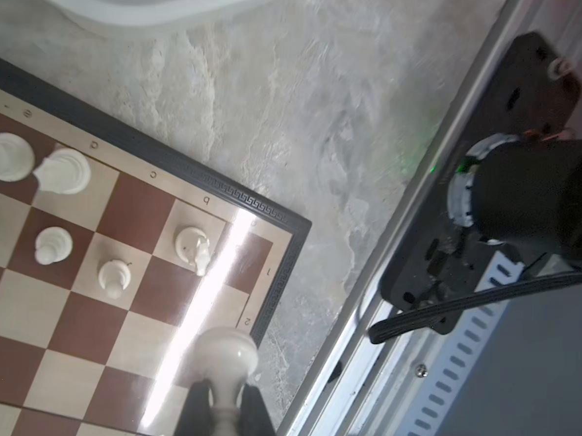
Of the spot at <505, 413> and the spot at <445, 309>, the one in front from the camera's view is the spot at <445, 309>.
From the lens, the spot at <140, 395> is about 17.4 cm away.
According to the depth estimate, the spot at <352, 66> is 21.9 cm from the camera.
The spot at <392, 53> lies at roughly 23.1 cm from the camera.
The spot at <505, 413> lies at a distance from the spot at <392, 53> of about 30.4 cm.
